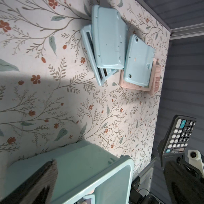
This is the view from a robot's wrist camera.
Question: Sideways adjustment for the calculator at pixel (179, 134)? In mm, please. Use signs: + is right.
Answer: 197

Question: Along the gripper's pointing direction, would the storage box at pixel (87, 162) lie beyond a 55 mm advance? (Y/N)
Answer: Y

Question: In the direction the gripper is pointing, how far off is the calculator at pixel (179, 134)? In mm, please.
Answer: 185

